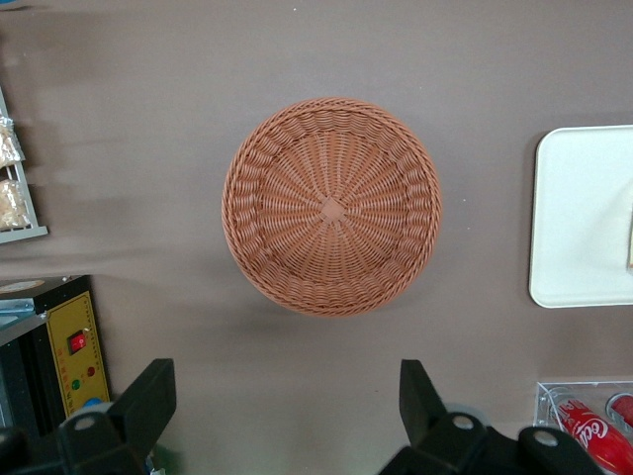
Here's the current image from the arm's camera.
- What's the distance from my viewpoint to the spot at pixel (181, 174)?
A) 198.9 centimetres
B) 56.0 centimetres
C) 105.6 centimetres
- B)
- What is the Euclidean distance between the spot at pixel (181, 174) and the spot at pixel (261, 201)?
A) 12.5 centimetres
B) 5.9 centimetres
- A)
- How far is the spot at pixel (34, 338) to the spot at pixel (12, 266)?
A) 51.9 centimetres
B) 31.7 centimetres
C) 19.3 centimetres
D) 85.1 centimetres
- C)
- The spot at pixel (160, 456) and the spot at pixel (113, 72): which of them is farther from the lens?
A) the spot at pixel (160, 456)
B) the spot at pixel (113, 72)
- A)
